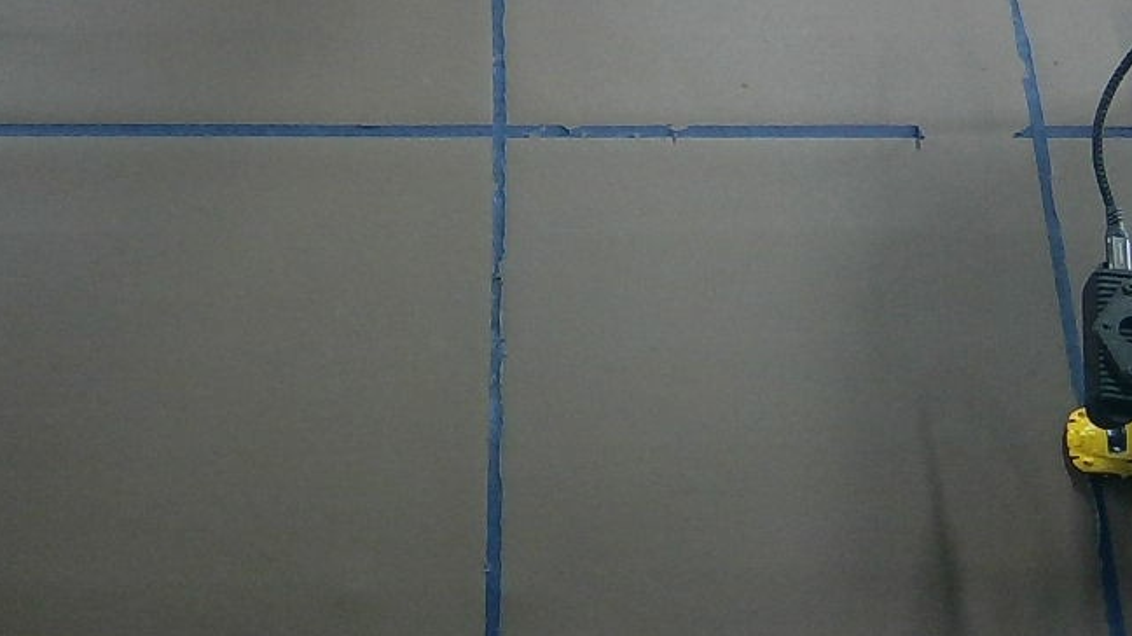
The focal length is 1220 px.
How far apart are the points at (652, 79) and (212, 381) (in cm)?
38.6
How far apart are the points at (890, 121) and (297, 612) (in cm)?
54.2
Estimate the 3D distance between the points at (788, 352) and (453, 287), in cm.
23.6
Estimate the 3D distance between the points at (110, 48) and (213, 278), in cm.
20.9
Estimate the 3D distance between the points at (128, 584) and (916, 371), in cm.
54.0
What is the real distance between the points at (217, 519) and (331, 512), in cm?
7.4
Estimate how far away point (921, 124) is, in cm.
90.1
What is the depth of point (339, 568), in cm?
78.9
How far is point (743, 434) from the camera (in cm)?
82.0
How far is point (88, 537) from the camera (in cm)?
78.9
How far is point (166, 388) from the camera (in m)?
0.83
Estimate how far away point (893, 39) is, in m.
0.93
